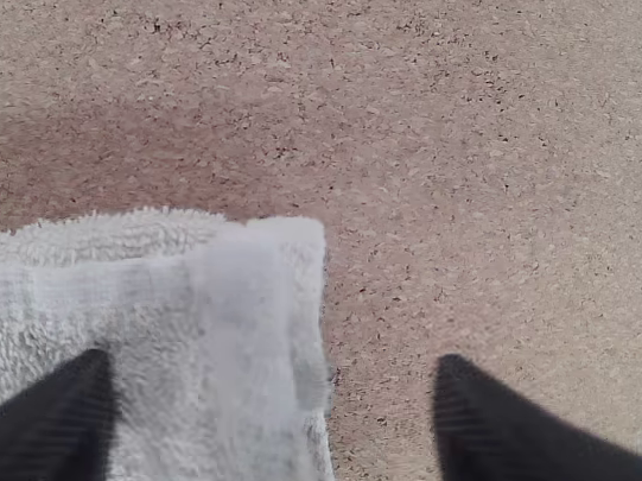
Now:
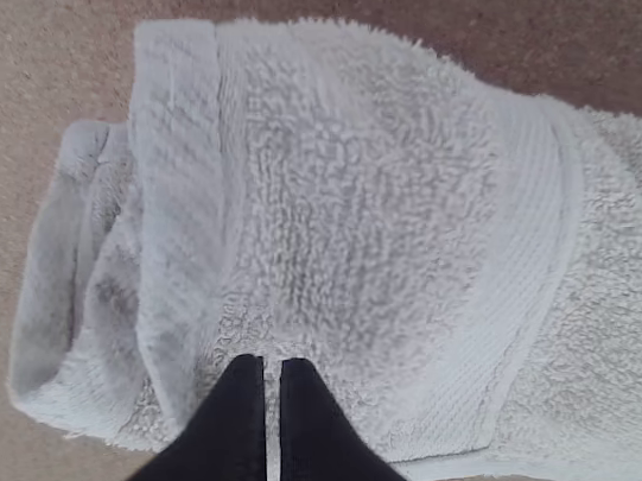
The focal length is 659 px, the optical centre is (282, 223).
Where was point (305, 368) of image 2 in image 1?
on the gripper
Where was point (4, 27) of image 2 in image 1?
out of view
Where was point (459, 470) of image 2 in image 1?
out of view
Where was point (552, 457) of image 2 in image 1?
out of view
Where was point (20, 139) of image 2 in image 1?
out of view
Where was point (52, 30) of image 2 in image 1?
out of view
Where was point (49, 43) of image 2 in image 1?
out of view
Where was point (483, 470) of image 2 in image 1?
out of view
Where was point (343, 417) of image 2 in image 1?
on the gripper
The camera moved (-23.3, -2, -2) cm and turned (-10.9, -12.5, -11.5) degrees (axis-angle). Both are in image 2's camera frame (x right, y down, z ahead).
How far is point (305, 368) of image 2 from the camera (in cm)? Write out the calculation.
In image 1: it moves with the camera, so can't triangulate
Depth by eye ≈ 8.7 cm
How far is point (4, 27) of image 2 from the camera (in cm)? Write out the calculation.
In image 1: out of view, so can't triangulate
Depth by eye ≈ 16.9 cm
